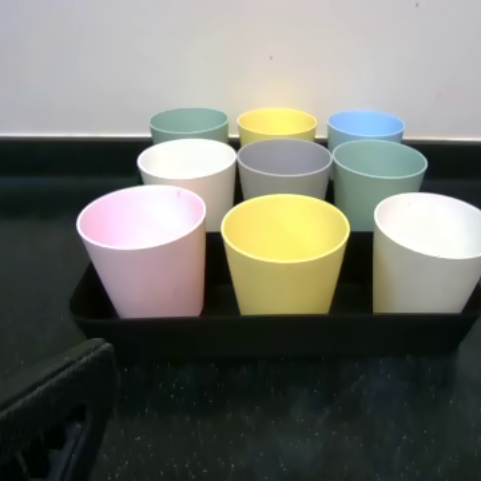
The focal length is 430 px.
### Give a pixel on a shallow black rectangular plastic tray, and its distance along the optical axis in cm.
(283, 329), 26.8 cm

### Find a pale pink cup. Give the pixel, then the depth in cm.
(144, 250), 23.7 cm

